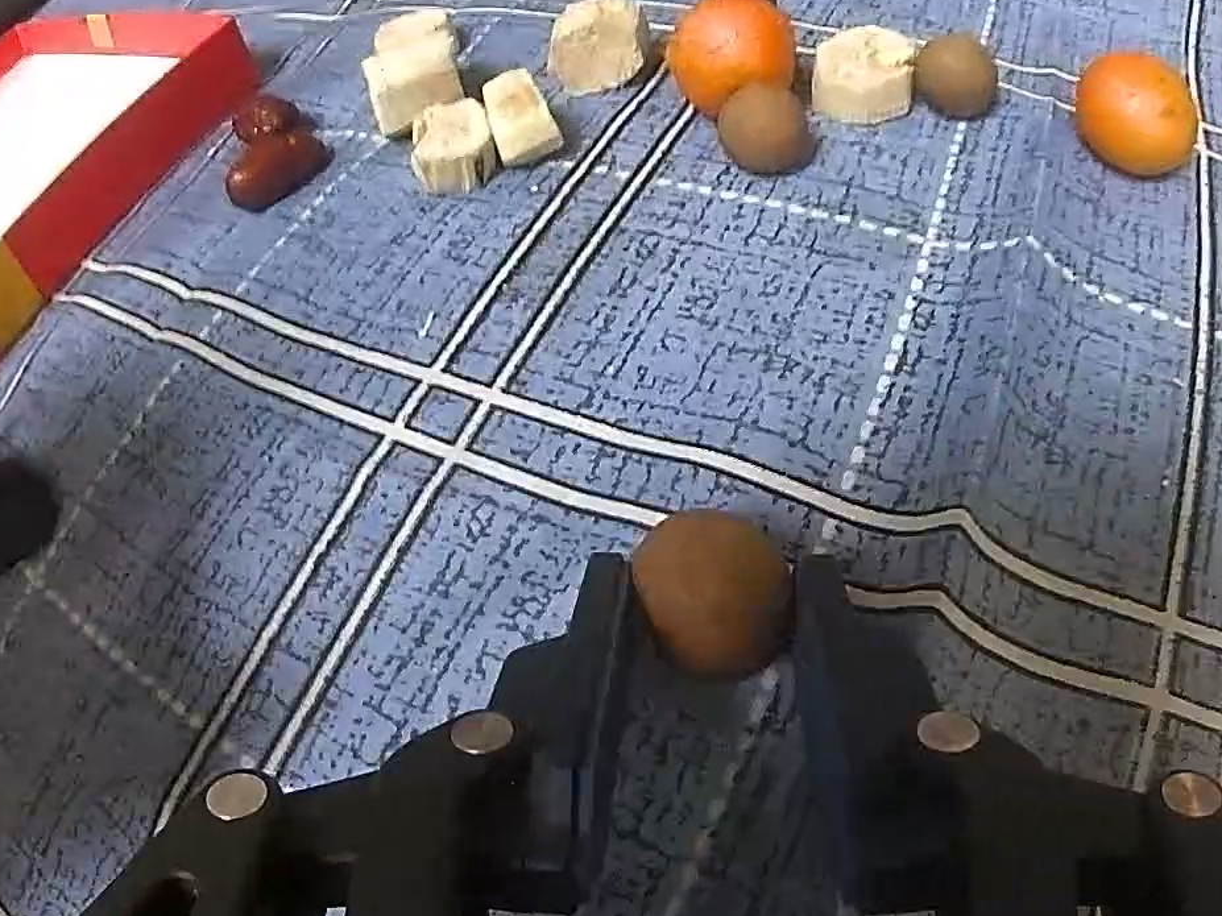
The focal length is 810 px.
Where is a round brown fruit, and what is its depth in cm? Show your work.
Pixel: (713, 579)
Endpoints: (683, 512), (752, 674)
Size in the image = √((752 − 683)² + (674 − 512)²) = 176 px
Physical size ≈ 2.5 cm
Depth = focal length × physical size / size in the image = 810 × 2.5 / 176 = 11.5 cm
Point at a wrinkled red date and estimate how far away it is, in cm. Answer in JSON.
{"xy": [281, 162], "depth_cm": 20.1}
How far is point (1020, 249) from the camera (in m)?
0.168
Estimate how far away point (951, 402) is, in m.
0.147
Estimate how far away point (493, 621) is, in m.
0.129
